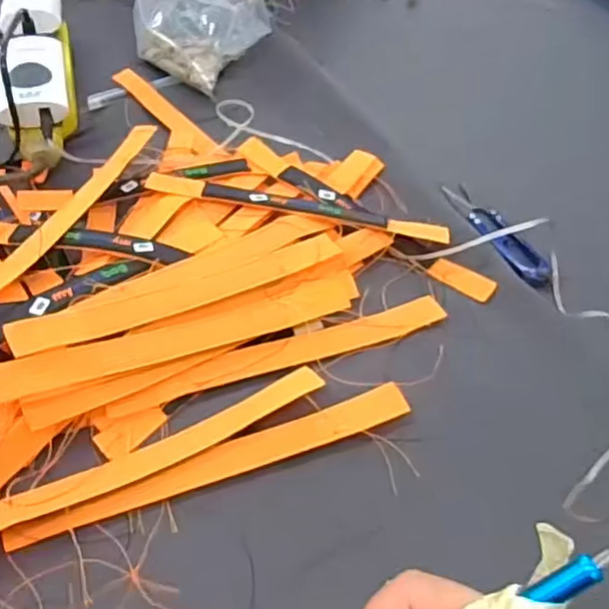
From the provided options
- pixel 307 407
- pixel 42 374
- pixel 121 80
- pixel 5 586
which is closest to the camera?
pixel 5 586

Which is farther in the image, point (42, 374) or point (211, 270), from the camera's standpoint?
point (211, 270)

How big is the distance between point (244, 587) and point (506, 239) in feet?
1.03

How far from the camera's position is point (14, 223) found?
1.427ft

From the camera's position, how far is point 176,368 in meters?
0.37

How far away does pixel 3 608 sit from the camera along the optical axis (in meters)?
0.28

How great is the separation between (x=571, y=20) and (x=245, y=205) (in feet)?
1.55

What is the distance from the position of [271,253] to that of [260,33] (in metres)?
0.30

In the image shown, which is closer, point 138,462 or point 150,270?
point 138,462

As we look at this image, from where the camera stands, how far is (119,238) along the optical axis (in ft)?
1.37

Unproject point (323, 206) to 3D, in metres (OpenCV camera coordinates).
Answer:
(0.011, -0.072, 0.480)

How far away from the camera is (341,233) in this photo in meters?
0.46

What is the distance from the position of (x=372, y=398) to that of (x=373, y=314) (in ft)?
0.23

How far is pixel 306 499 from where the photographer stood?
342mm

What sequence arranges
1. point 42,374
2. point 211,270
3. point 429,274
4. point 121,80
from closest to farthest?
point 42,374
point 211,270
point 429,274
point 121,80

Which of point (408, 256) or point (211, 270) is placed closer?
point (211, 270)

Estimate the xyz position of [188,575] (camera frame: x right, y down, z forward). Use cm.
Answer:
(-5.7, 13.1, 30.6)

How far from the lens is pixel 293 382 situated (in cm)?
37.9

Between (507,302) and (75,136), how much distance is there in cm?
37.1

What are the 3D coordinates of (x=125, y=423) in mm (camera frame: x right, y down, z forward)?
(-102, 67, 354)

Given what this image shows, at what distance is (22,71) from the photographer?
1.573 feet

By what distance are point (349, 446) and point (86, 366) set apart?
0.500 ft

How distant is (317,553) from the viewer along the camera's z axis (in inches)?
12.81
